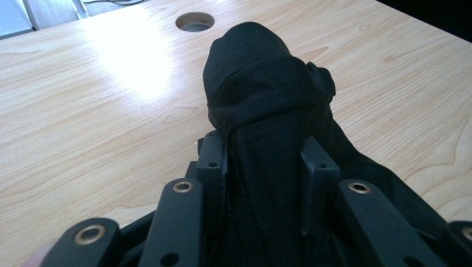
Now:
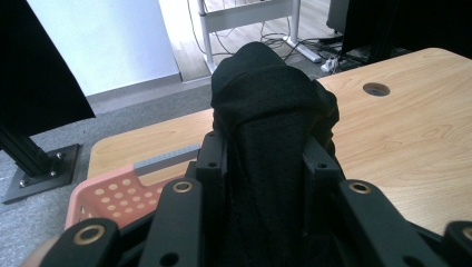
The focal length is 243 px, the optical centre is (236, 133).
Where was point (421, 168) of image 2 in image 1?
hidden
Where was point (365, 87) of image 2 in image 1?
[182, 19]
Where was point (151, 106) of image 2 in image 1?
out of view
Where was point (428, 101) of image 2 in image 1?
hidden
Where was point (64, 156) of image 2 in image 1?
out of view
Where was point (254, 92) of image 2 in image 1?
moved
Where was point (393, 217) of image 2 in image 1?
on the gripper
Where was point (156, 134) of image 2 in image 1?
out of view
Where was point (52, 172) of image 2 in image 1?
out of view
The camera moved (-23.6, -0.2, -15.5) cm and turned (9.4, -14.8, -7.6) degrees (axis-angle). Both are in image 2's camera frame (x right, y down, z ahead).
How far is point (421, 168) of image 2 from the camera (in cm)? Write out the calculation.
In image 1: hidden, so can't triangulate
Depth by eye ≈ 33.6 cm
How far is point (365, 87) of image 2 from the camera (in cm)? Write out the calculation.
In image 1: (182, 19)
Lens distortion: small
With the camera's turn undone = (182, 19) rotated by (-9.4, 14.8, 7.6) degrees = (259, 64)
Shift in x = 259 − 365 = -106 px
Pixels from centre = 259 − 236 = 23 px
Depth = (focal length × move right − pixels from centre × move ahead) ÷ shift = (243 × (-23.6) − 23 × (-15.5)) ÷ (-106) = (-5734.8 − (-356.5)) ÷ (-106) = -5378.3 ÷ (-106) = 50.7 cm
